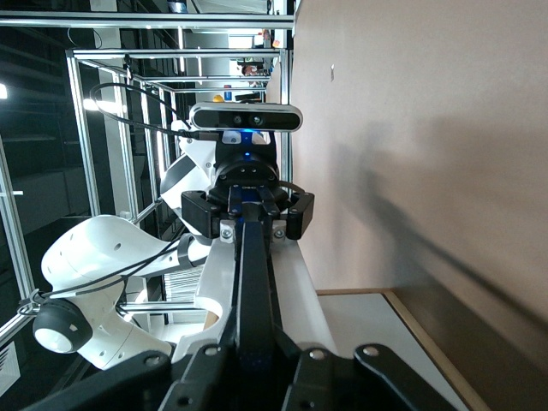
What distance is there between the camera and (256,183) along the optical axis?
302mm

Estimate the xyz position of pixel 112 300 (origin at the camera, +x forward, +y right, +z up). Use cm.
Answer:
(59.2, -29.4, -16.9)

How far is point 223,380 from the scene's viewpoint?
4.11 inches

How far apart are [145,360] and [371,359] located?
7.4cm

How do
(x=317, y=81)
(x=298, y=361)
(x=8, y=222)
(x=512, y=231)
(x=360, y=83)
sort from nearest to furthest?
1. (x=298, y=361)
2. (x=512, y=231)
3. (x=360, y=83)
4. (x=317, y=81)
5. (x=8, y=222)

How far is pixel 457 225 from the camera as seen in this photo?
25.0cm

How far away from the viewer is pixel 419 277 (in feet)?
1.02

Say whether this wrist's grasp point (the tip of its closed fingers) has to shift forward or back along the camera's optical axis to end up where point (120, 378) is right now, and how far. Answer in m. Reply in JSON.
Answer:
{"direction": "back", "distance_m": 0.062}

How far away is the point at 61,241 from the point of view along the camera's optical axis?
0.53m

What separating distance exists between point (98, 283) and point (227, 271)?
414mm

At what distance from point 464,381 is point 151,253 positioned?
0.46 meters

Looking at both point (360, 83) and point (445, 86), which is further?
point (360, 83)

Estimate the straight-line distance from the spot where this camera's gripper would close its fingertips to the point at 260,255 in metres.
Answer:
0.04

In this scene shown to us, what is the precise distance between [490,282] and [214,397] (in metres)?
0.20

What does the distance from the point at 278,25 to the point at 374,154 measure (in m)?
1.00

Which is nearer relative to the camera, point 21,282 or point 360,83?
point 360,83

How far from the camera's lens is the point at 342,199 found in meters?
0.58

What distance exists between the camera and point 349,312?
1.082 feet

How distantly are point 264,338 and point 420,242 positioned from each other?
0.768 ft

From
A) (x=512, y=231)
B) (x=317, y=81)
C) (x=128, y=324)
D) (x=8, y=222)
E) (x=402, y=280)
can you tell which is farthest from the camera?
(x=8, y=222)

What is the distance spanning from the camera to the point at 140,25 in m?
1.20

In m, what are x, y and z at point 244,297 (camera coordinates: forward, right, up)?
(0.141, -0.014, -0.039)

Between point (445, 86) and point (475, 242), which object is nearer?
point (475, 242)

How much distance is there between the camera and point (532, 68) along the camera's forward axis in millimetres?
180

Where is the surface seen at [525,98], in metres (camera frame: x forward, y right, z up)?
(0.185, 0.140, 0.061)

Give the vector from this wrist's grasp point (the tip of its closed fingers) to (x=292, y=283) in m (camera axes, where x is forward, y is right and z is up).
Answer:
(0.046, 0.021, 0.011)

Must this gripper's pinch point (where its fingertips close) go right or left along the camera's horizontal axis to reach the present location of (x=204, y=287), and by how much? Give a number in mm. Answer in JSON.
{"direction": "left", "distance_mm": 35}
